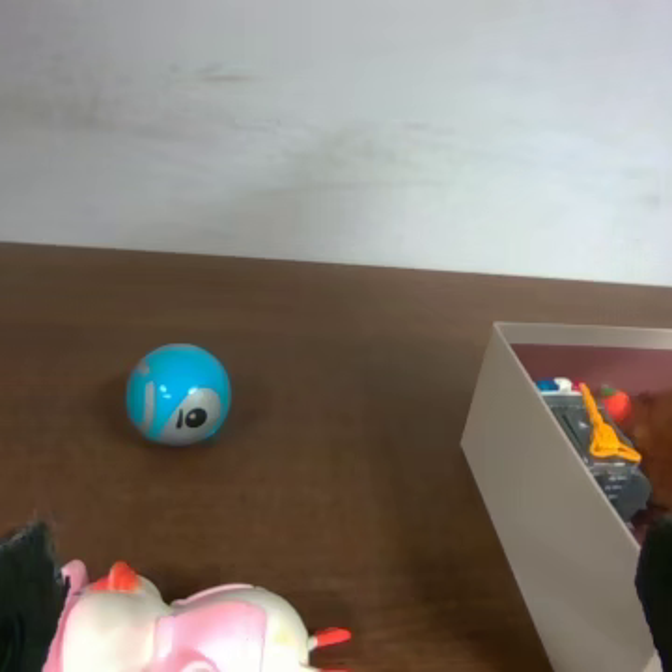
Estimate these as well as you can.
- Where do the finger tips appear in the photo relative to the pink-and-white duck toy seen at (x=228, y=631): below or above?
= above
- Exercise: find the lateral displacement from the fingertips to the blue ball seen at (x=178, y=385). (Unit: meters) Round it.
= left 0.10
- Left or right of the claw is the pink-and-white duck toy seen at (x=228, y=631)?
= left
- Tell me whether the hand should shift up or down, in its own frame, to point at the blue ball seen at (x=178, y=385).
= down
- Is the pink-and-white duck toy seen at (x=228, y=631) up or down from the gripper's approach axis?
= down
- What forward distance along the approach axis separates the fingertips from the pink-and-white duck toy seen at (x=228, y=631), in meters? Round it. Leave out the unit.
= 0.07
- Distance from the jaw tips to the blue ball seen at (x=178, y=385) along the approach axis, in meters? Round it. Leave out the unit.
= 0.22
